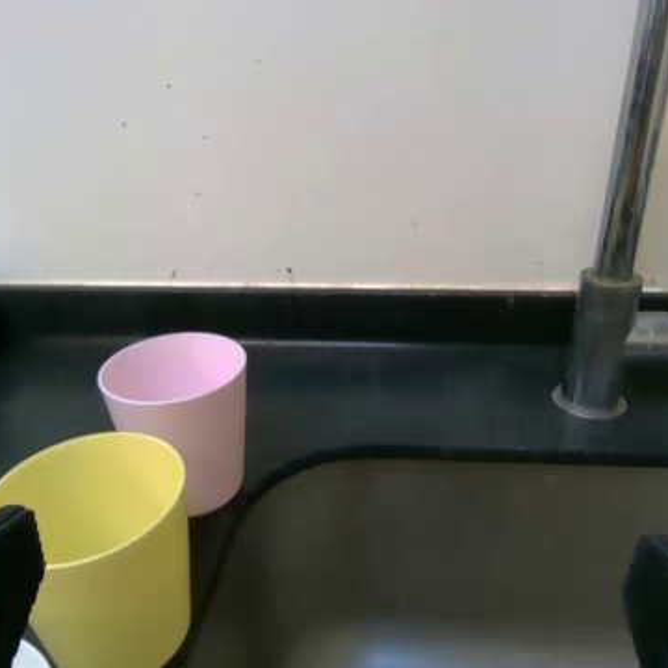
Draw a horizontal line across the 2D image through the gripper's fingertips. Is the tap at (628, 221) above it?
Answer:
yes
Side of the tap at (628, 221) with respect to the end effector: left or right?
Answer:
right
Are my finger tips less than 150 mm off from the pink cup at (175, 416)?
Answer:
no
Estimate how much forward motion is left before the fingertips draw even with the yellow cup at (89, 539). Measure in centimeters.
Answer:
12.4 cm
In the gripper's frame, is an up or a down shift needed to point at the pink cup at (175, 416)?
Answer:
down
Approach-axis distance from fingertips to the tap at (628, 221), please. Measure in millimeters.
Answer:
279 mm
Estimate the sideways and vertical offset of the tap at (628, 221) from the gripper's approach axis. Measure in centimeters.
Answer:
16.7 cm right, then 3.1 cm down
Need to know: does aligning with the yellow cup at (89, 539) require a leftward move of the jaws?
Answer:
yes
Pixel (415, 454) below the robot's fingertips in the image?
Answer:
no
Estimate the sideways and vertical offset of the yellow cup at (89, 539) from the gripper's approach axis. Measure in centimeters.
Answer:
11.1 cm left, then 12.9 cm down
